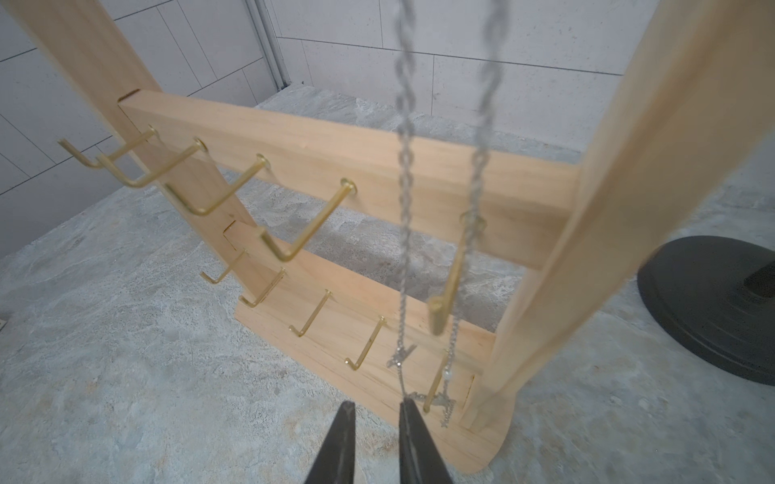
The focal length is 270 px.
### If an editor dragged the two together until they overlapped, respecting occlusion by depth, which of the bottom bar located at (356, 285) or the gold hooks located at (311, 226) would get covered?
The bottom bar

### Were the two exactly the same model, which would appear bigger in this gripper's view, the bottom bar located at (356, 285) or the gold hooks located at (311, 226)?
The gold hooks

